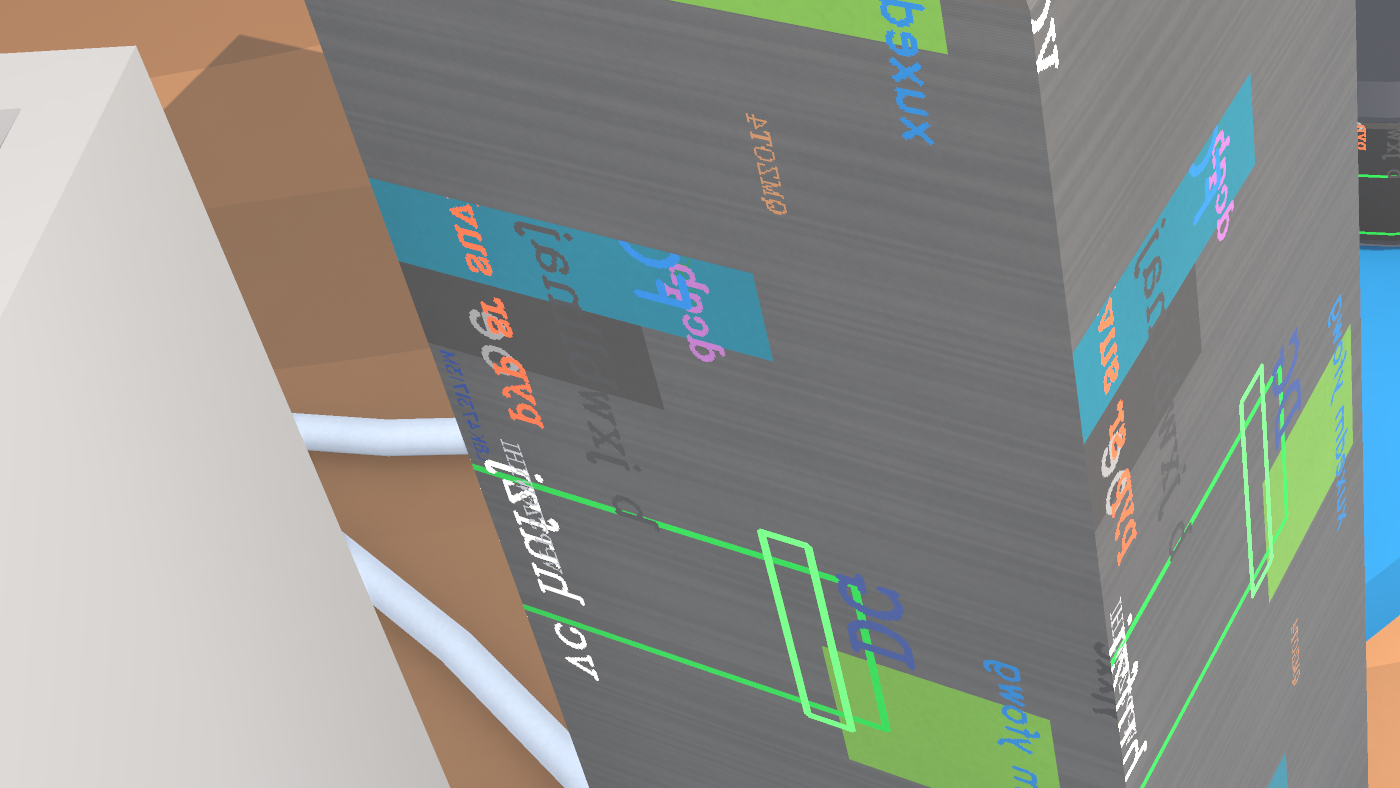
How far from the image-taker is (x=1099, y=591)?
24.0 centimetres

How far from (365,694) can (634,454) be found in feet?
0.224

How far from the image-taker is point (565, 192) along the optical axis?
24.0cm

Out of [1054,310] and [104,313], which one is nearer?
[1054,310]

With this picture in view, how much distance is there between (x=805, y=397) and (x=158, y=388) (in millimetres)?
68

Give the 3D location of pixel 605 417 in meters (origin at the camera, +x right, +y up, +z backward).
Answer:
(-0.010, -0.002, -0.263)

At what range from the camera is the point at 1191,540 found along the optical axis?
0.853 ft

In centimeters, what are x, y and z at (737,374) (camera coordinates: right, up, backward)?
(0.4, 0.2, -24.6)

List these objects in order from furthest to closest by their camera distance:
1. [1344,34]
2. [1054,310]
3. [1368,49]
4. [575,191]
[1368,49], [1344,34], [575,191], [1054,310]

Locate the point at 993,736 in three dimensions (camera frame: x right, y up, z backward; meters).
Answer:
(0.031, -0.036, -0.267)

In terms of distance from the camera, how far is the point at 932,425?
0.236 m

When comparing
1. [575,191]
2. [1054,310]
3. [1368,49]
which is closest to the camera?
[1054,310]

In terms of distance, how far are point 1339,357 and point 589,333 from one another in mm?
91

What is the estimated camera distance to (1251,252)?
0.834ft

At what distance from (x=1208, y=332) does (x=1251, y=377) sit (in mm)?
18

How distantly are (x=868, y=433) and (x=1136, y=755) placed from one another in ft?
0.157

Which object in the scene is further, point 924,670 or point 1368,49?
point 1368,49

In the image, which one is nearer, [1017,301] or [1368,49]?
[1017,301]

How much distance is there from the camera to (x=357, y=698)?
1.028 feet

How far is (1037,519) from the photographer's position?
0.779 feet

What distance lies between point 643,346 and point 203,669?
0.201 feet

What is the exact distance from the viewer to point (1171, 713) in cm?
26.8

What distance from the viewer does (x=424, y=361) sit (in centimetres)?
47.6
